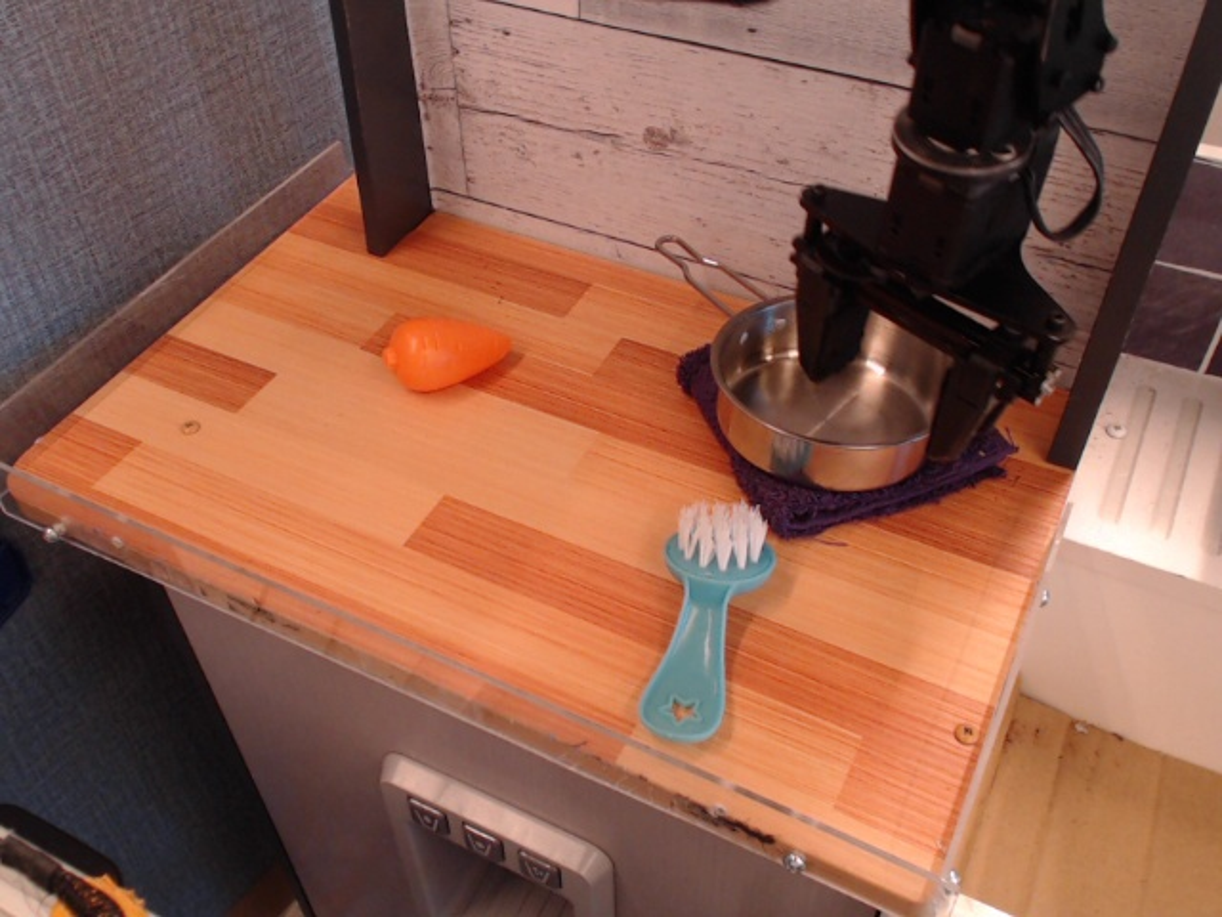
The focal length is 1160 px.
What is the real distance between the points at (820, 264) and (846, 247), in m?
0.012
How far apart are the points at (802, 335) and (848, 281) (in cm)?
2.8
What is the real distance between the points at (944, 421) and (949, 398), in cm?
1.1
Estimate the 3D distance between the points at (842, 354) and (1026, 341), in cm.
8.3
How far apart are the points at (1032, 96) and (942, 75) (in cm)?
2.5
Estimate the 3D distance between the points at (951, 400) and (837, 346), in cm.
5.9
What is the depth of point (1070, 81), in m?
0.320
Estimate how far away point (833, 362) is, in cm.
43.0
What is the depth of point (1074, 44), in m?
0.309
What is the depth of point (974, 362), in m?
0.363
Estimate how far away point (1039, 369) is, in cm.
36.0
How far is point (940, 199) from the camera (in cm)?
34.5
